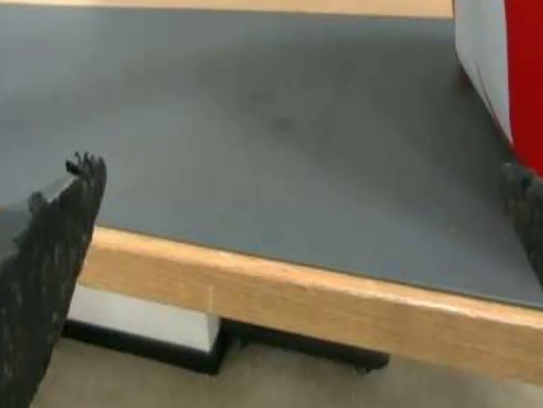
In three-dimensional space, how far apart are the spot at (295,136) and the spot at (156,377) (mm)? Roughly is fine. Return JSON.
=> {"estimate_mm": 1037}
In three-dimensional space, how far apart are the spot at (70,349) and the spot at (260,270) (mm)? Roughly is fine. Return JSON.
=> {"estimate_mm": 1270}
In three-dimensional space, how far apart are the spot at (428,255) and the spot at (316,288) (mm)? Roughly is fine. Return JSON.
=> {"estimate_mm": 56}
